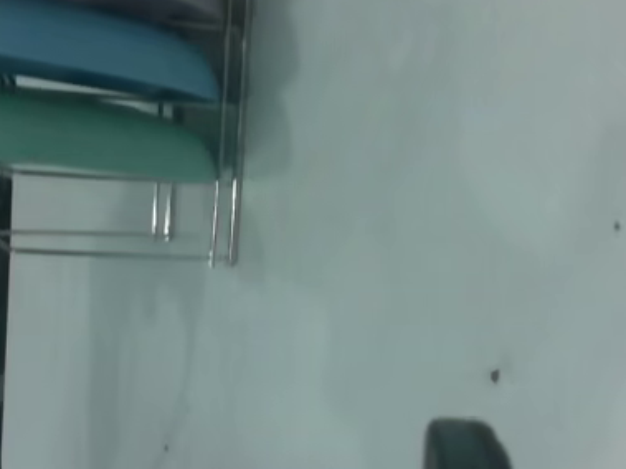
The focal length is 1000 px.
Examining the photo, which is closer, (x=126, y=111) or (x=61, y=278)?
(x=126, y=111)

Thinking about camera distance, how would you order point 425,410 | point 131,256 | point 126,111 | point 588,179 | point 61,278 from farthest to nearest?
point 61,278 → point 131,256 → point 126,111 → point 425,410 → point 588,179

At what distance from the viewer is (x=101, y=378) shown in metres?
0.643

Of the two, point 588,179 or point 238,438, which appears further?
point 238,438

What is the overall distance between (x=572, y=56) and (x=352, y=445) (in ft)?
0.543

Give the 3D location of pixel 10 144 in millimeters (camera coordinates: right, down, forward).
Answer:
(-110, -33, 359)

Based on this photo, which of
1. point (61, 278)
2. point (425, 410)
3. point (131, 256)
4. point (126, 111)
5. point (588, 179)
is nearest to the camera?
point (588, 179)

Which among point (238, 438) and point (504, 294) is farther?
point (238, 438)

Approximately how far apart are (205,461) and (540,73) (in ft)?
0.921

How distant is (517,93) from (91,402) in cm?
44.2

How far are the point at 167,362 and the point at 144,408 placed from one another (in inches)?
1.78

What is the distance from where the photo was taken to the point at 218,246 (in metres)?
0.491

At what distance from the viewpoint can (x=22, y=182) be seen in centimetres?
85.7

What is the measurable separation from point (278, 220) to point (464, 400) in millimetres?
146

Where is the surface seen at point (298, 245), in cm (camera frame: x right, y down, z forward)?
(-0.6, 0.4, 42.0)

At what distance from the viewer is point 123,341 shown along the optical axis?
0.610m

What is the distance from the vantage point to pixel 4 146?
359mm

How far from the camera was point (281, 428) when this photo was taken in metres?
0.426

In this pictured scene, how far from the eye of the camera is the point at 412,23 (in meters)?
0.355

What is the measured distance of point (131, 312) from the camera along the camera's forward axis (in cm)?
60.0

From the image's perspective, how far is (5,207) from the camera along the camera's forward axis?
55.20 inches

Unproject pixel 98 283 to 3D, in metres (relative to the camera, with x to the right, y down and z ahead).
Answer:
(-0.142, 0.032, 0.658)

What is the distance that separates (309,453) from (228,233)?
123mm
